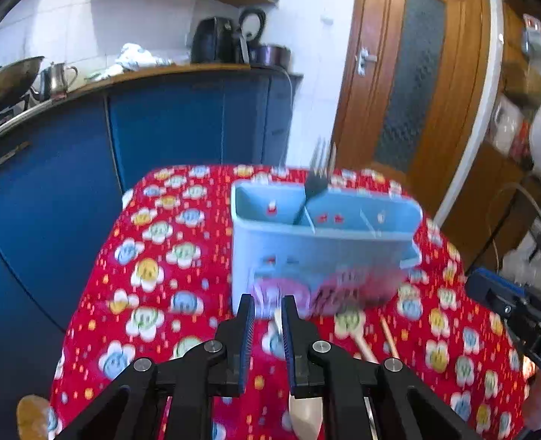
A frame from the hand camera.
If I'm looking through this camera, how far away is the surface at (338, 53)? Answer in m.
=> 1.116
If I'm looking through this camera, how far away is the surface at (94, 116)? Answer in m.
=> 0.379
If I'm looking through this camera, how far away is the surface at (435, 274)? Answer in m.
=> 0.297
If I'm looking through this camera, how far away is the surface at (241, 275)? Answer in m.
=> 0.180
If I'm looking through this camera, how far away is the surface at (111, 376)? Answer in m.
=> 0.133
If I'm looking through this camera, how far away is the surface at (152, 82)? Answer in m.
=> 0.486
